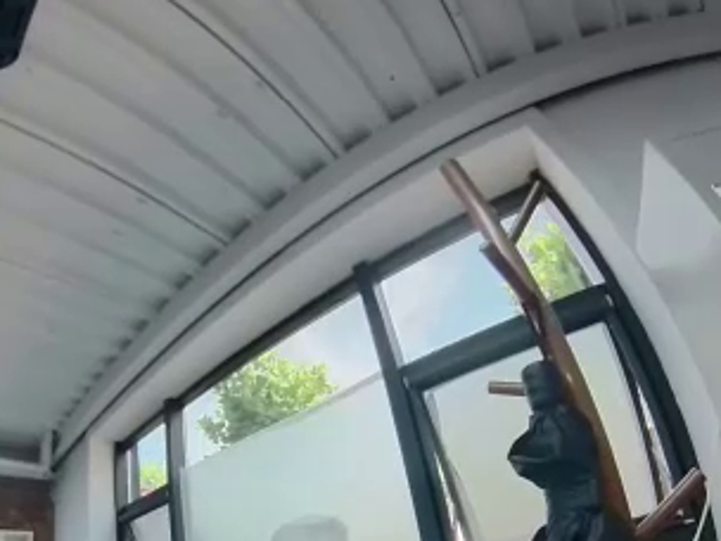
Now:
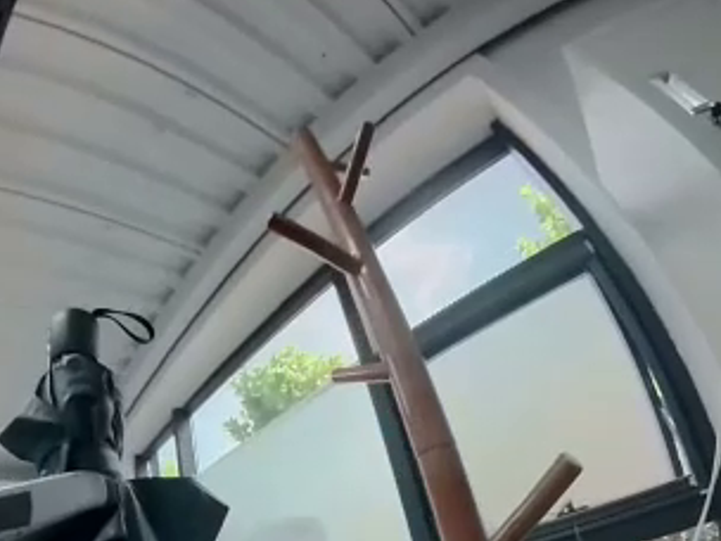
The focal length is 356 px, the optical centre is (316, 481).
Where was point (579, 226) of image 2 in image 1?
[602, 280]
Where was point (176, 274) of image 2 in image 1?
[197, 261]
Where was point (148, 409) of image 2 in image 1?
[141, 395]
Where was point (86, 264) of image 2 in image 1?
[107, 235]
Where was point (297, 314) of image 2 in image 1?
[315, 319]
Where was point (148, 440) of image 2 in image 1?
[132, 427]
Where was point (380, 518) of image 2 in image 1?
[388, 526]
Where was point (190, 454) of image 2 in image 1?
[180, 447]
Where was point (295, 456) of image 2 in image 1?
[301, 459]
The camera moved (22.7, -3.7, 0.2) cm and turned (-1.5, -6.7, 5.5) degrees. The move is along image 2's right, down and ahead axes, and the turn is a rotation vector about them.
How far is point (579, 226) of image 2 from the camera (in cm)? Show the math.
Match in image 1: (602, 280)
Lens distortion: too large to triangulate
Depth: about 84.4 cm
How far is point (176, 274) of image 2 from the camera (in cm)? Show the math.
Match in image 1: (197, 261)
Lens distortion: too large to triangulate
Depth: about 178.3 cm
